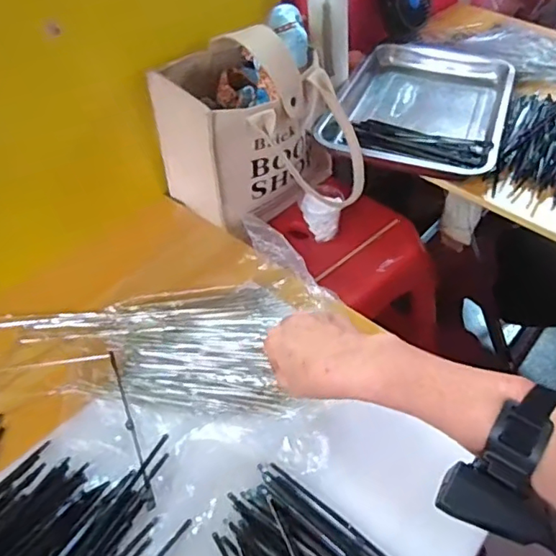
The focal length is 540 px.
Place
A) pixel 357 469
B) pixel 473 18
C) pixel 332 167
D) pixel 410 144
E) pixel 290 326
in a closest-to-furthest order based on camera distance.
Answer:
pixel 290 326
pixel 357 469
pixel 410 144
pixel 332 167
pixel 473 18

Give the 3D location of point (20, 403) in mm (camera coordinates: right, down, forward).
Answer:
(-265, 130, 665)

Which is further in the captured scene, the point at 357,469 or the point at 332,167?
the point at 332,167

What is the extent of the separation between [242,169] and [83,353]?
0.960 ft

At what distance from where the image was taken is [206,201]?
0.779m

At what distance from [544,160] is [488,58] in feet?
0.913

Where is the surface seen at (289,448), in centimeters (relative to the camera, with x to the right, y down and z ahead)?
(1.7, 16.4, 54.9)

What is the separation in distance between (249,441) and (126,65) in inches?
25.13

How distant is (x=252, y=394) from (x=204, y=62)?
1.476ft

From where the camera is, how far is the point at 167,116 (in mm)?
733

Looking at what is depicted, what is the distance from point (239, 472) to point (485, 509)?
0.824 ft

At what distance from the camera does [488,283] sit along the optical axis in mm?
1043

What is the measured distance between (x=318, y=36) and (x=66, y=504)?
70.6 cm

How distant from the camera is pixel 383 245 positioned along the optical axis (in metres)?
0.819

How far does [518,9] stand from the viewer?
1.443m

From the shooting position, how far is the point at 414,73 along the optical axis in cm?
94.7

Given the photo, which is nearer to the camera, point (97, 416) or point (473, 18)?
point (97, 416)

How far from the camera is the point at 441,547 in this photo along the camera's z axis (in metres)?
0.472

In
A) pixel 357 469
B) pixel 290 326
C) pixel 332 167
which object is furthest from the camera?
pixel 332 167

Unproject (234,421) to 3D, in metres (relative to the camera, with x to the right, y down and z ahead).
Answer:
(-0.037, 0.142, 0.580)

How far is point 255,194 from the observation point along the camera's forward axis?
788mm

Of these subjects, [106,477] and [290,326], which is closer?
[290,326]

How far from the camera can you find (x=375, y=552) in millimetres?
477
